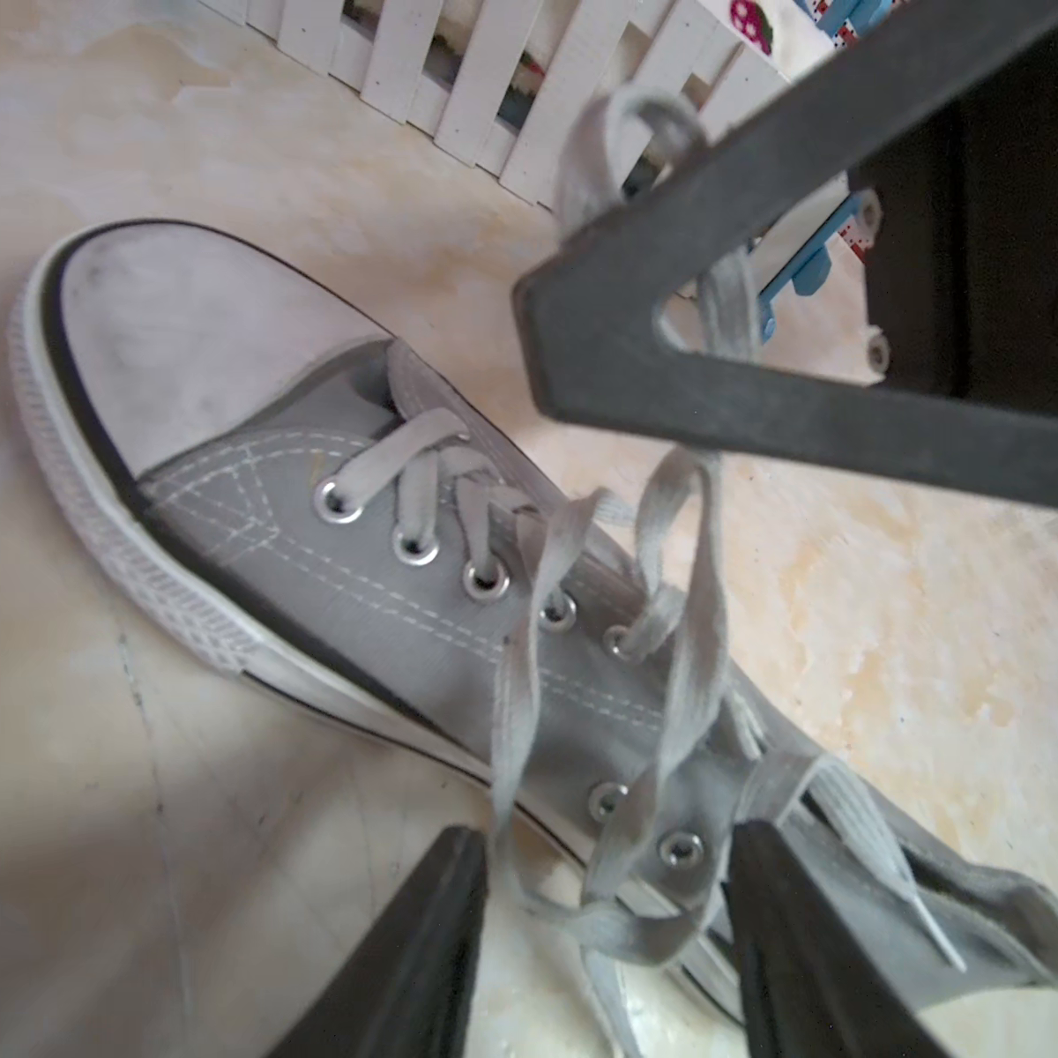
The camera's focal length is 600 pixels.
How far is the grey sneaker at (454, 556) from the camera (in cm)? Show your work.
Physical size ~ 22.7 cm
Opposite edges: (95, 228), (940, 1000)
Size in pixels = sqrt((940 - 95)**2 + (1000 - 228)**2) = 1145 px
Distance = focal length * physical size / size in pixels = 600 * 22.7 / 1145 = 11.9 cm
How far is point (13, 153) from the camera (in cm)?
15.6
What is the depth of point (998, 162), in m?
0.071
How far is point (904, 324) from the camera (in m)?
0.092
